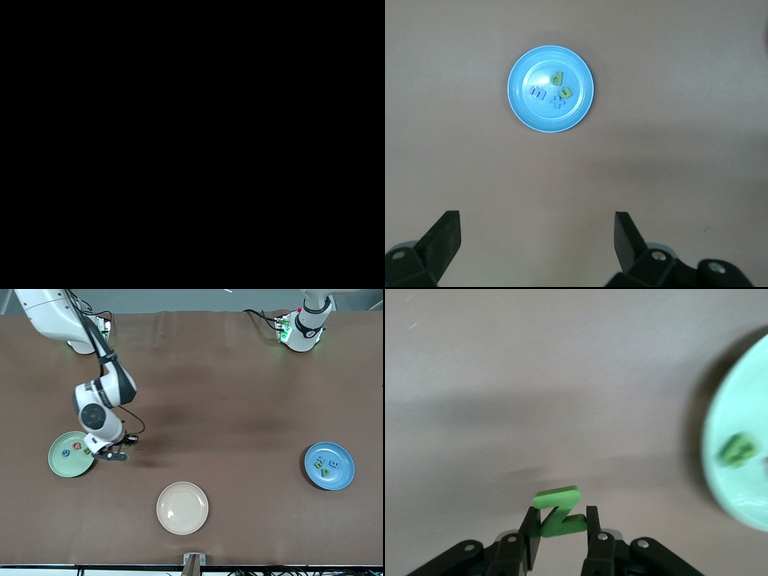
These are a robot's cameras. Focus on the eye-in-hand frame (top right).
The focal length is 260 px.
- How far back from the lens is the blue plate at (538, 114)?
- 629mm
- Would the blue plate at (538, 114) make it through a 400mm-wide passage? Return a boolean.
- true
